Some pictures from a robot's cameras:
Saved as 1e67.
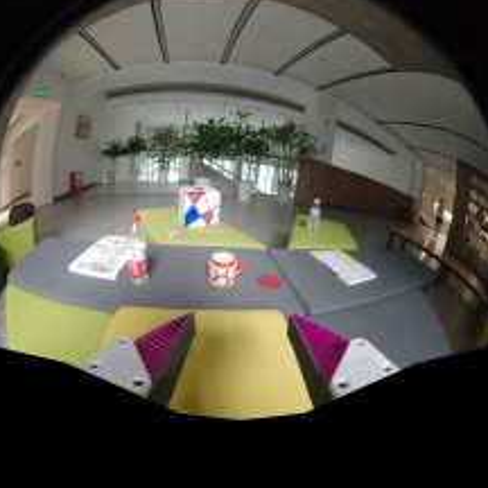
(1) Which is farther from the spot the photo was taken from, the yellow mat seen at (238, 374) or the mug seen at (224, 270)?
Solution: The mug lies farther out.
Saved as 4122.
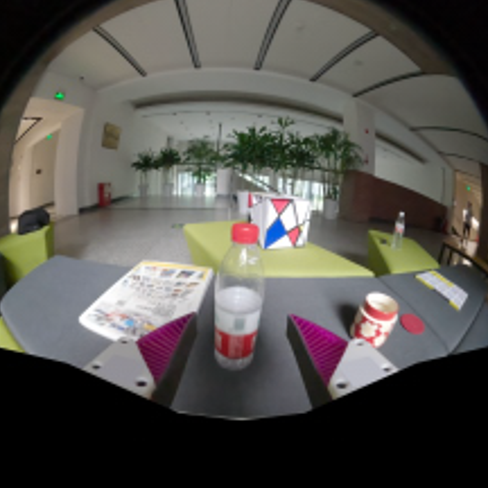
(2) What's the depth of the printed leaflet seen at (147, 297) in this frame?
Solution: The depth is 41 cm.
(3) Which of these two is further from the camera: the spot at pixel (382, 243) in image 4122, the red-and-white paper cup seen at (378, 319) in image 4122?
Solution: The spot at pixel (382, 243) in image 4122 is the more distant one.
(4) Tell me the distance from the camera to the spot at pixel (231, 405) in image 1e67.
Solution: I'd say 25 cm.
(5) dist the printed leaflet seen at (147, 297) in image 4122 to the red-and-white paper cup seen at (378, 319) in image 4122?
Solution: The distance is about 49 cm.
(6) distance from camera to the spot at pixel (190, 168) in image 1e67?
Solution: That's 448 cm.
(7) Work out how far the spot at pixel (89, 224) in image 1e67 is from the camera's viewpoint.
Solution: The camera is 199 cm from the spot at pixel (89, 224) in image 1e67.
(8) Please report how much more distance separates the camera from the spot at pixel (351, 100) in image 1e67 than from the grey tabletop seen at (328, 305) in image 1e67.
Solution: 277 cm.
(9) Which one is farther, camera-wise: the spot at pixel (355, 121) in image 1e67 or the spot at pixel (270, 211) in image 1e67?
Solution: The spot at pixel (355, 121) in image 1e67 lies farther out.
